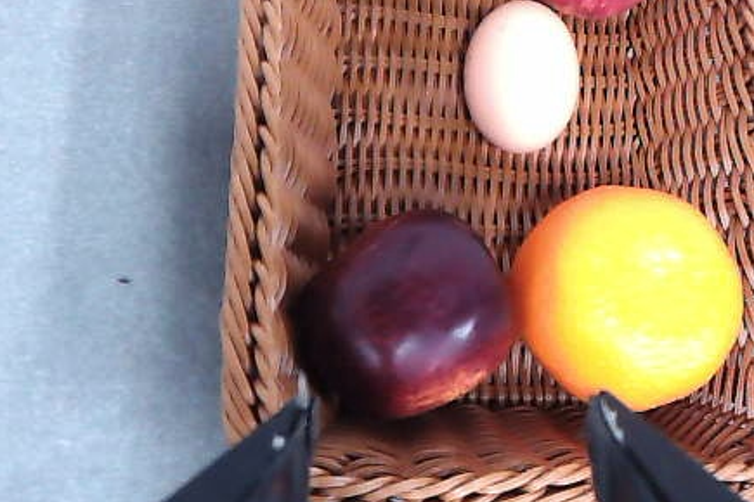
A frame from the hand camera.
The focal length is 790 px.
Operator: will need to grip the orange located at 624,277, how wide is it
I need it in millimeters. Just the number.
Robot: 73
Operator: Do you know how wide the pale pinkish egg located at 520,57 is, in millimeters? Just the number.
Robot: 42
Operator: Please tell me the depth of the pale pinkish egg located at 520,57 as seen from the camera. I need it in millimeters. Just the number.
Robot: 287
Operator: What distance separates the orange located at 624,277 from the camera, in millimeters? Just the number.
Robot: 248
